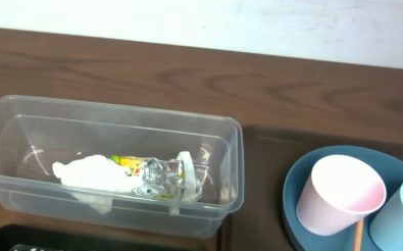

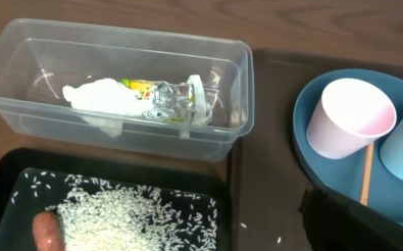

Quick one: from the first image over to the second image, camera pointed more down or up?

Down

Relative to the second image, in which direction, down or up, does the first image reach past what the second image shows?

Up

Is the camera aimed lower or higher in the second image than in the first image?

Lower

